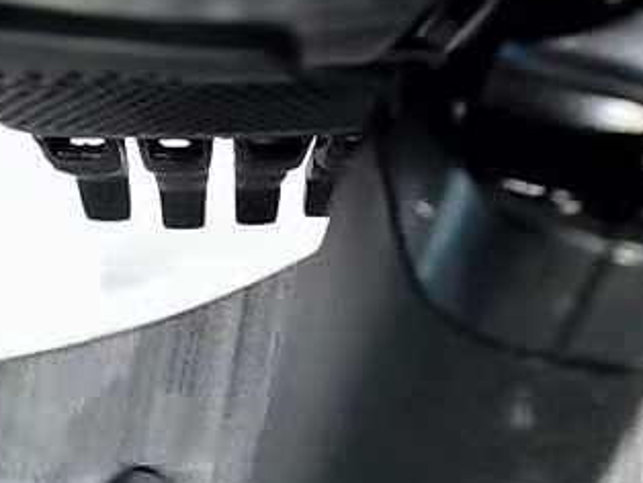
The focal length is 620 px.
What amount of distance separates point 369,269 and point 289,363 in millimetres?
19

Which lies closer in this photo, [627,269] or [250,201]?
[627,269]

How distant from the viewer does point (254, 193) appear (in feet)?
0.456

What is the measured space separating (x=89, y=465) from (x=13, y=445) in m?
0.073

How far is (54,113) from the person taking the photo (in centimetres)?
8.0

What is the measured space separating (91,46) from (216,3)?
12mm

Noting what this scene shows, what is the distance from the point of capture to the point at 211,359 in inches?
23.54

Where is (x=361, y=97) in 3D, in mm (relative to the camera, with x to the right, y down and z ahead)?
(4, -14, 67)

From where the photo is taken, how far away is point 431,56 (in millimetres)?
55

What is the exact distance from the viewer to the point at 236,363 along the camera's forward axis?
23.79 inches

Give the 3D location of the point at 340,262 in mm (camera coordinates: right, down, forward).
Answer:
(2, 2, 57)

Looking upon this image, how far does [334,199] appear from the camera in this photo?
6.3cm

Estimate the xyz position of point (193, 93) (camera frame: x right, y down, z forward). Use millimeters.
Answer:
(-14, -16, 68)

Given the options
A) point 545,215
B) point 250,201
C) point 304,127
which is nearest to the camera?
point 545,215

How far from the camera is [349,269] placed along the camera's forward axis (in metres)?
0.056

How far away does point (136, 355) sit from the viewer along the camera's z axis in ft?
1.893

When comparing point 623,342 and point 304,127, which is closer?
point 623,342

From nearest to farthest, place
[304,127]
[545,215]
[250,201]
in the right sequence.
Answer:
[545,215] → [304,127] → [250,201]

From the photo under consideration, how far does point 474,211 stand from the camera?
4.7cm

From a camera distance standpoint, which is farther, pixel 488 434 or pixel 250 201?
pixel 250 201
